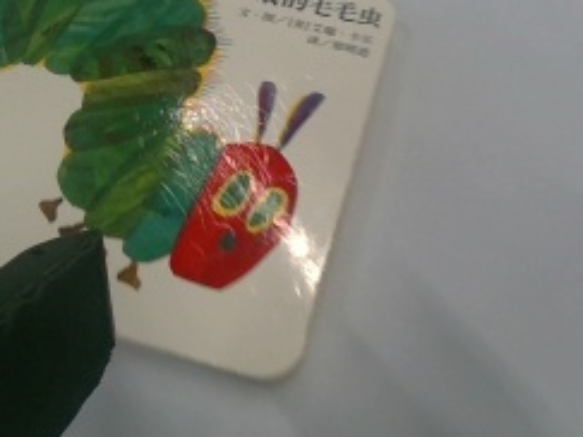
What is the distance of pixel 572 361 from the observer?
130mm

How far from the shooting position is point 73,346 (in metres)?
0.08

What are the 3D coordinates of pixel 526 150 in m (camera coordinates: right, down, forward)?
(0.073, -0.021, 0.157)

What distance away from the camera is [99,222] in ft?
0.46

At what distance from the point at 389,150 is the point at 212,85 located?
57mm

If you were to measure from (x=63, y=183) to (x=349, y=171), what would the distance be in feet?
0.26

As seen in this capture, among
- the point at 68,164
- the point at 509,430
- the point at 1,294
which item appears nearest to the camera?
the point at 1,294

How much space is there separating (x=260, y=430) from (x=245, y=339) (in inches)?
0.89

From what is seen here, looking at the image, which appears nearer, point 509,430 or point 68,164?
point 509,430

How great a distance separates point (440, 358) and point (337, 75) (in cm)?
8.8

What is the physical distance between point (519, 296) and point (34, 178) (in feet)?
0.45

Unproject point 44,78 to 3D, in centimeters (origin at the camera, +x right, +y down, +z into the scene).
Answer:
(-7.4, -4.2, 16.0)

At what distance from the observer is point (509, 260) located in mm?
143

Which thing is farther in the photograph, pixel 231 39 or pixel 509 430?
pixel 231 39

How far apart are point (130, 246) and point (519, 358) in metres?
0.10

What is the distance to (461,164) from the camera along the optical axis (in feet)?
0.51

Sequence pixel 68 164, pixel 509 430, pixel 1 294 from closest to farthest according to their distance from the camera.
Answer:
pixel 1 294, pixel 509 430, pixel 68 164

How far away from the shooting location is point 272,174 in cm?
14.6

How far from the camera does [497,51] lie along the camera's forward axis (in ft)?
0.57

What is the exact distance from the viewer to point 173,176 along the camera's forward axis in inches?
5.74

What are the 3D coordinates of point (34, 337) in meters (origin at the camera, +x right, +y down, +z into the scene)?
(-0.033, 0.015, 0.069)

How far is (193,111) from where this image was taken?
0.506 feet
